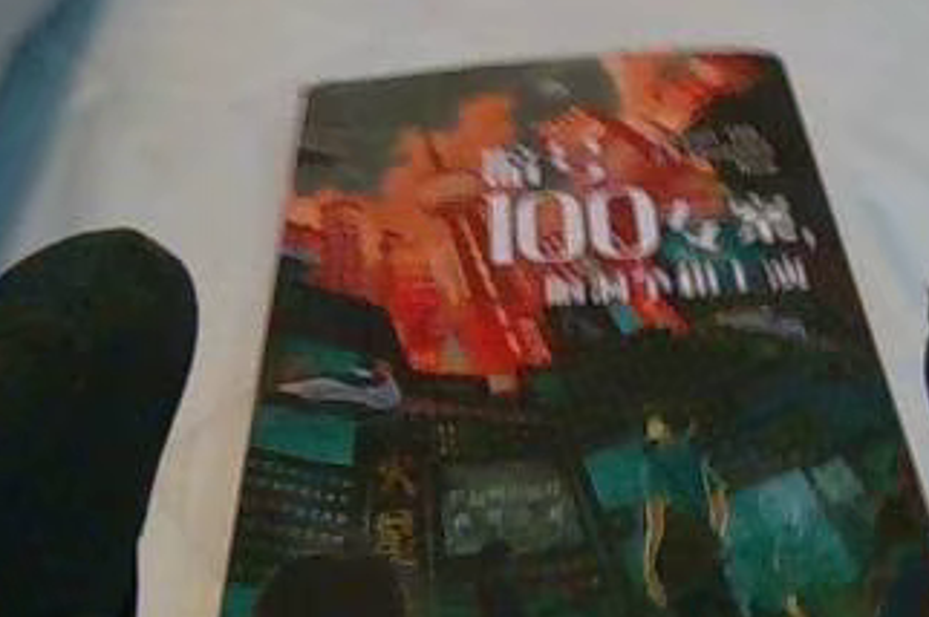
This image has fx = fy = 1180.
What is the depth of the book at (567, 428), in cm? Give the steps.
Real size ≈ 14.8 cm
Edge pixels: (252, 428), (898, 428)
Size in pixels = 898 − 252 = 646 px
Depth = focal length × real size ÷ size in pixels = 1180 × 14.8 ÷ 646 = 27.0 cm
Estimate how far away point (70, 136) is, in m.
0.36
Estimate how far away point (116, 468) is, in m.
0.08
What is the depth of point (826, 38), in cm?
39.5
